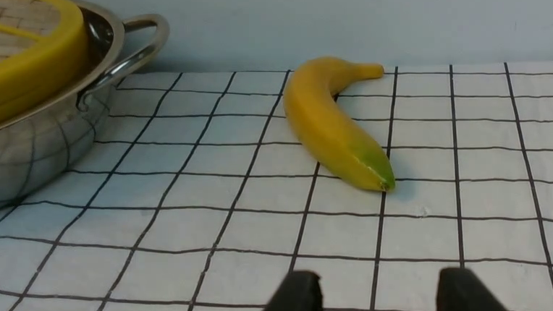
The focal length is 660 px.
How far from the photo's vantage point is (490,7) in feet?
1.77

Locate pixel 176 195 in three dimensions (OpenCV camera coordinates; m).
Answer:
(-0.066, 0.027, 0.455)

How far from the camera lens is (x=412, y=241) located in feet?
1.26

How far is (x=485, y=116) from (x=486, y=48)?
0.10 m

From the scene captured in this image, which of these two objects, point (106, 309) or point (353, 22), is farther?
point (353, 22)

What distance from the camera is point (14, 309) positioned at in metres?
0.38

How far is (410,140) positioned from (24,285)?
0.879ft

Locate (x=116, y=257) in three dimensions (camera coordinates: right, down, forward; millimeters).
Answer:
(-94, 61, 409)

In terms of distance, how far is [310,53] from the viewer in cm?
59.3

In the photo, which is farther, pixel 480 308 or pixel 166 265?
pixel 166 265

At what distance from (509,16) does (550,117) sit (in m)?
0.11

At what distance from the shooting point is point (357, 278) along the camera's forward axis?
365mm

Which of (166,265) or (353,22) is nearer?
(166,265)

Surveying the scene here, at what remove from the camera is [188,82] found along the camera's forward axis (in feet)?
1.97

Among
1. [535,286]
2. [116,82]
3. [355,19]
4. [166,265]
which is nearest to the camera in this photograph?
[535,286]

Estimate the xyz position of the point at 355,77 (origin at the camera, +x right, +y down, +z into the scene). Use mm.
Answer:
(68, -67, 557)

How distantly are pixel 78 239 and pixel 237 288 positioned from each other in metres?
0.12

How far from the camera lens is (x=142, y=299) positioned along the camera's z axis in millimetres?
376

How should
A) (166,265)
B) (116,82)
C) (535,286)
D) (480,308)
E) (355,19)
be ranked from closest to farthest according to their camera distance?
(480,308) → (535,286) → (166,265) → (116,82) → (355,19)

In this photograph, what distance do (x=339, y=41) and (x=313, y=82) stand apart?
10.0 cm

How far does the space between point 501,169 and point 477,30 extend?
0.563 feet

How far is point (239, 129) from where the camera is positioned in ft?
1.71

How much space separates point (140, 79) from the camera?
62.0 centimetres
